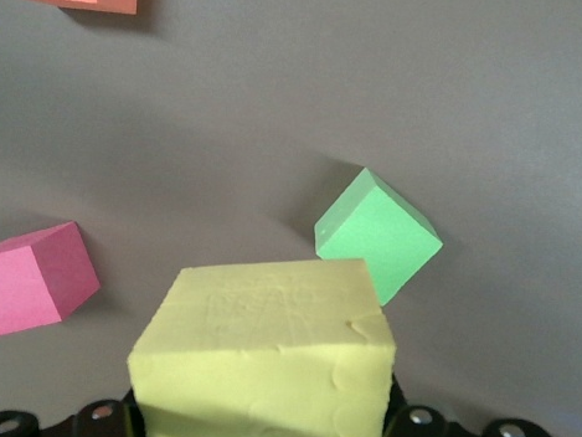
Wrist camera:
Input: Check: pixel [31, 281] nearer than 200 millimeters to camera?
Output: nope
Input: Please tell me the depth of pixel [470, 155] as seen from the camera. Measure in millimetres.
Output: 348 millimeters
Input: What distance is pixel [526, 337] from the camera at, in millimetres?
Output: 384 millimeters
Input: How far does the camera sit from pixel [542, 247], in millimetres?
Output: 363 millimeters
Input: How far is pixel [31, 281] to pixel [68, 99], in millimetres?
Output: 135 millimeters
Input: I'd like to know the distance between pixel [470, 155] and pixel [542, 247]. Measure in millimetres.
Output: 93 millimeters
